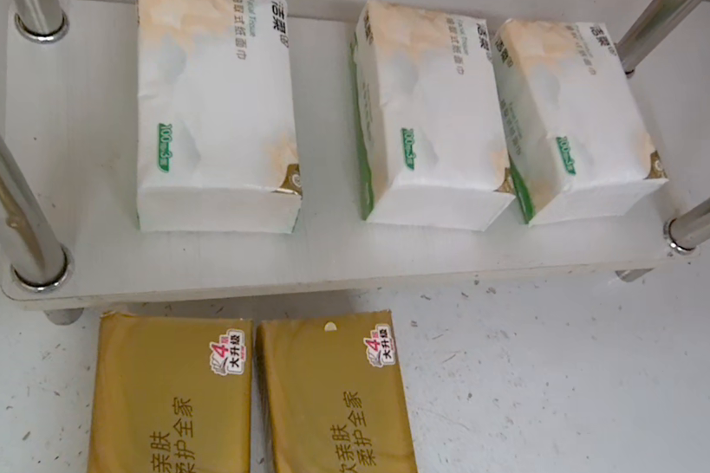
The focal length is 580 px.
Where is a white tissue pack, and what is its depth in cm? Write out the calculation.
Pixel: (215, 76)
Endpoints: (138, 106), (292, 107)
Apparent size = √((292 - 138)² + (107 - 106)²) = 154 px
Actual size ≈ 8.4 cm
Distance from the camera = focal length · actual size / apparent size = 580 · 8.4 / 154 = 31.6 cm
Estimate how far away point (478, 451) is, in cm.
42.9
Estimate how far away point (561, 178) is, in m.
0.384
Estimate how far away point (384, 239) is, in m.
0.389
